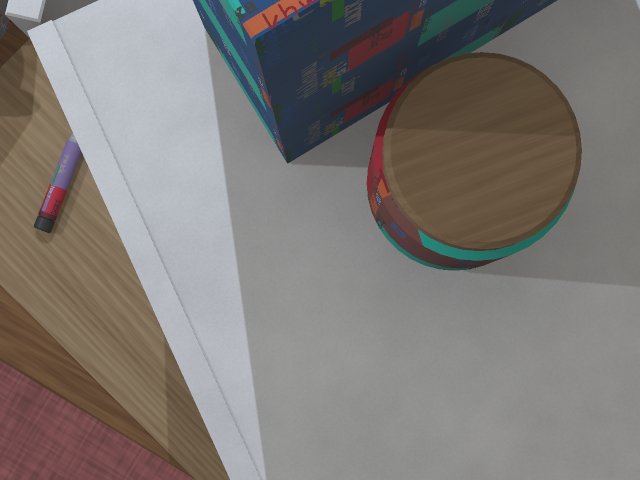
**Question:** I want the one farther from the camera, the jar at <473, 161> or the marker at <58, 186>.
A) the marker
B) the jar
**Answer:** A

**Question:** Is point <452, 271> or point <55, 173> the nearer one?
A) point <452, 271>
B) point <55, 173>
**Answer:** A

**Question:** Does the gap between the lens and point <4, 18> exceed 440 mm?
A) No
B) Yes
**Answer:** B

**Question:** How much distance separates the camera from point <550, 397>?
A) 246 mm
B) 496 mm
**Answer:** B

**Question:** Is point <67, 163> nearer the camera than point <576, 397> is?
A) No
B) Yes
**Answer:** A

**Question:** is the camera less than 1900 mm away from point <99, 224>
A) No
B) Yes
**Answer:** B

